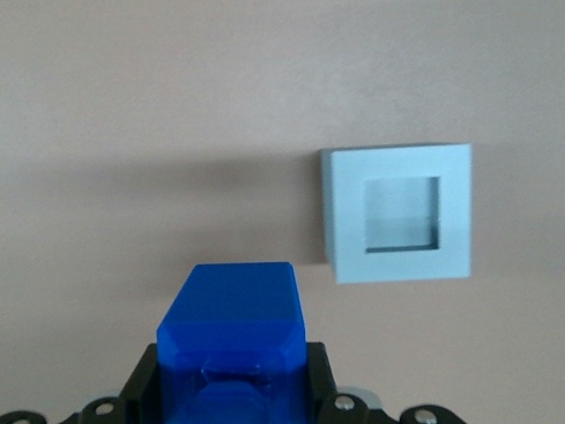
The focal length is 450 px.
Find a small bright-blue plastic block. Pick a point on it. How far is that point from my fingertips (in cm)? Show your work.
Where the fingertips would meet: pixel (239, 353), depth ≈ 15.5 cm
Small bright-blue plastic block: pixel (232, 332), depth ≈ 13.7 cm
Forward = object depth - fingertip depth = 13.7 - 15.5 = -1.8 cm
Right of the fingertips ≈ -0.1 cm
Down from the fingertips ≈ -1.3 cm
Distance = √(forward² + right² + down²) = √((-1.8)² + (-0.1)² + (-1.3)²) = 2.2 cm
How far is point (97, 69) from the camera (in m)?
0.363
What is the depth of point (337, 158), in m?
0.292
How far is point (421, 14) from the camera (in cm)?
35.1
